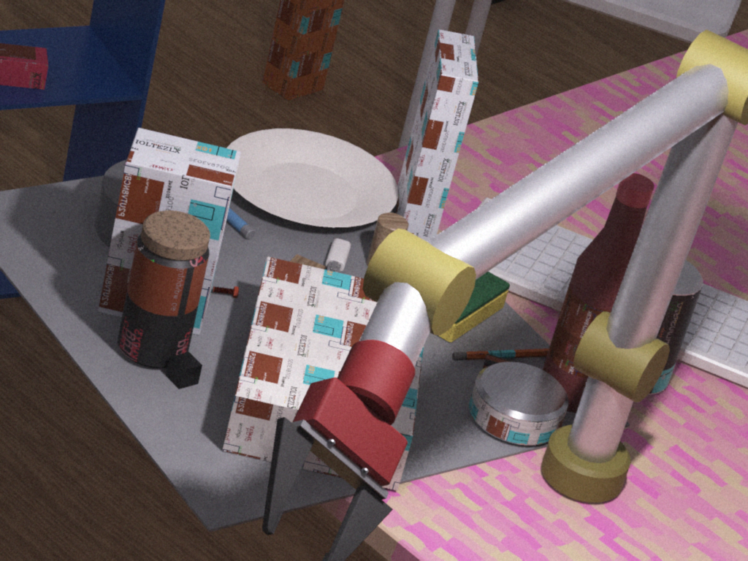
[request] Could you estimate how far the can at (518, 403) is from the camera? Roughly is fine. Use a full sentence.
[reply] From the viewpoint of this photo, the can at (518, 403) is 2.1 m away.
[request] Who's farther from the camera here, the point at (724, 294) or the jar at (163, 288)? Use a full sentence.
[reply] Between the point at (724, 294) and the jar at (163, 288), the object deeper in the scene is the point at (724, 294).
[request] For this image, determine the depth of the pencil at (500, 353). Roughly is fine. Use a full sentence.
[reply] The pencil at (500, 353) is at a depth of 2.3 m.
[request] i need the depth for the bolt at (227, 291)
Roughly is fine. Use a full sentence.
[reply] From where the picture was taken, the bolt at (227, 291) is about 2.2 m away.
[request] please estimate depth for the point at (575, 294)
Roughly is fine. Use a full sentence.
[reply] From the viewpoint of this photo, the point at (575, 294) is 2.2 m away.
